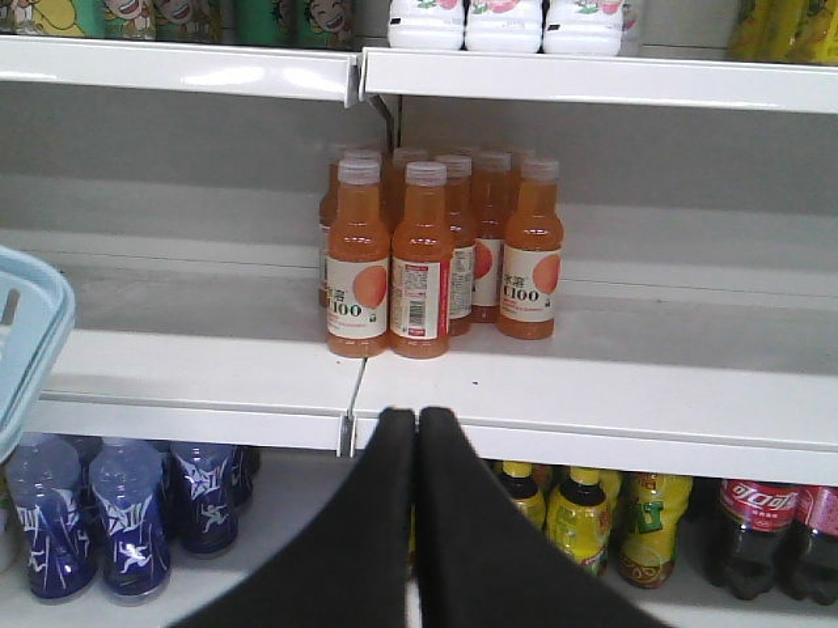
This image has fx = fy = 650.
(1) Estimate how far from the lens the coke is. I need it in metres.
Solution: 0.727 meters.
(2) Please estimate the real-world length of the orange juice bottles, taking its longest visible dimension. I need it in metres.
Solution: 0.198 meters.
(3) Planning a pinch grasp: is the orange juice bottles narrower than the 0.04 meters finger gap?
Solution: No.
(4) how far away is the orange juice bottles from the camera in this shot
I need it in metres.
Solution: 0.632 meters.
